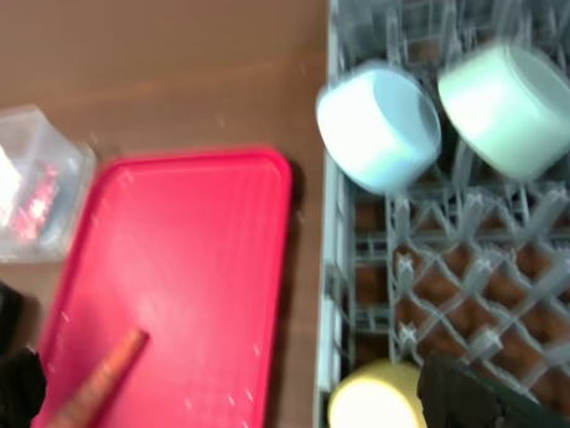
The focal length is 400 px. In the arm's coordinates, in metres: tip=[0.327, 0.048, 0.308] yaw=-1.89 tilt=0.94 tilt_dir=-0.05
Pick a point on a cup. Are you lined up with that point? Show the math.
Cup: pixel (374, 403)
Spot straight below the gripper: (334, 404)
Offset right in the picture ~ 0.026 m
Offset up in the picture ~ 0.000 m
Picture right, in the arm's axes = (cos(yaw), sin(yaw)) = (cos(-1.89), sin(-1.89)) = (-0.314, -0.949)
Picture up, in the arm's axes = (-sin(yaw), cos(yaw)) = (0.949, -0.314)
Move = offset right * picture right + offset up * picture up = 0.026 * (-0.314, -0.949) + 0.000 * (0.949, -0.314) = (-0.008, -0.025) m
New position = tip + move = (0.327, 0.048) + (-0.008, -0.025) = (0.319, 0.023) m
Length of the move = sqrt((-0.008)**2 + (-0.025)**2) = 0.026 m
Lined up (within 0.02 m)? 0.026 >= 0.02, so no
